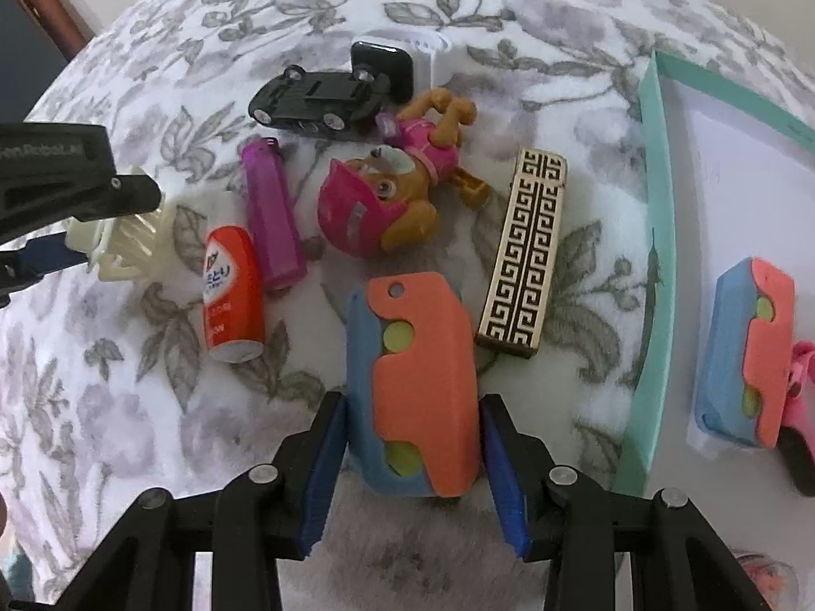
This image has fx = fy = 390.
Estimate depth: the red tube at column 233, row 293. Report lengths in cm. The z-distance from the camera to the red tube at column 233, row 293 is 13.2 cm.
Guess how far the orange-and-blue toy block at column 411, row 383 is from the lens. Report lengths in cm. The orange-and-blue toy block at column 411, row 383 is at a depth of 10.9 cm.
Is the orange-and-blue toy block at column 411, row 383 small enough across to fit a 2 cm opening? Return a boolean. False
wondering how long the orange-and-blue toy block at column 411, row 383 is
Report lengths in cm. The length of the orange-and-blue toy block at column 411, row 383 is about 6.8 cm.
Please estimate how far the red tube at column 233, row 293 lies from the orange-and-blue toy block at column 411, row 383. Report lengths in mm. Between the red tube at column 233, row 293 and the orange-and-blue toy block at column 411, row 383, the distance is 74 mm.
